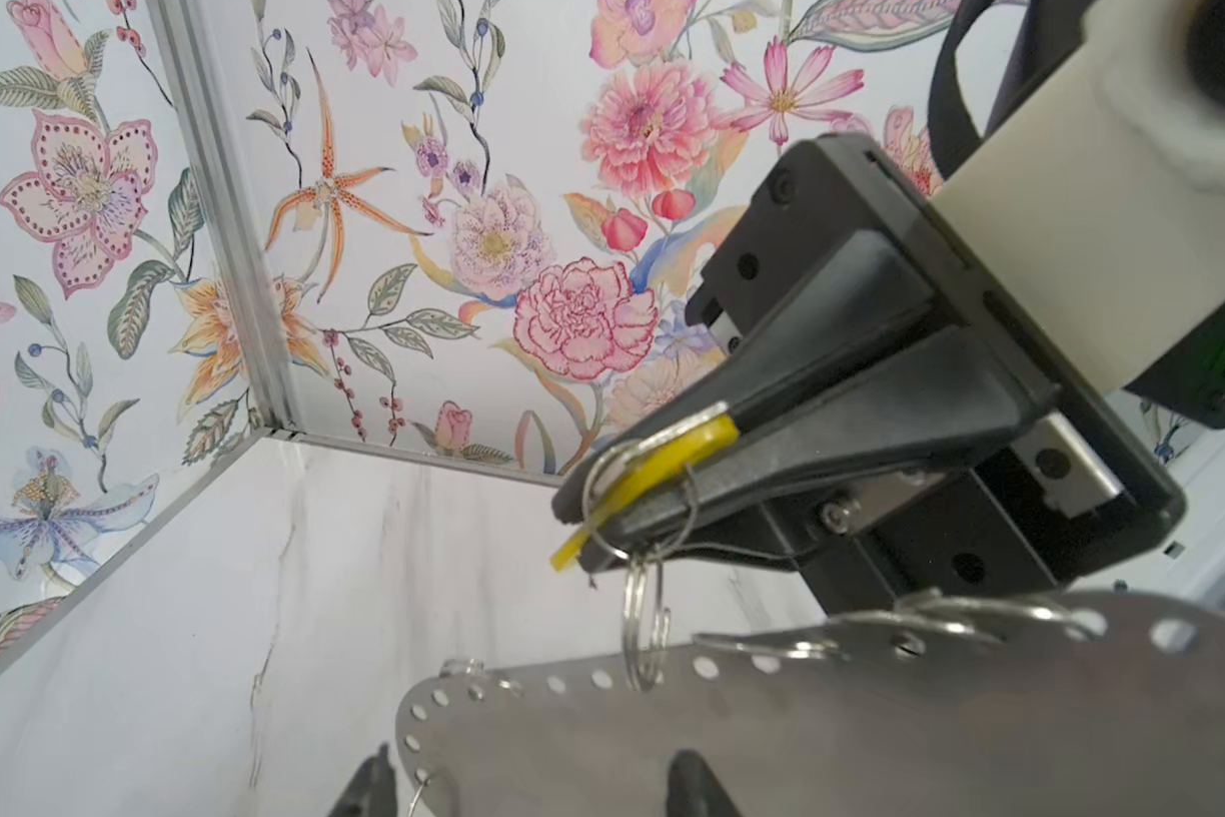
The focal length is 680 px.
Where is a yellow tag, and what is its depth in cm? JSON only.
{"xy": [713, 437], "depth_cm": 10.5}
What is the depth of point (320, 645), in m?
0.577
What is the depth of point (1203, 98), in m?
0.088
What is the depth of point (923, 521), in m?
0.147
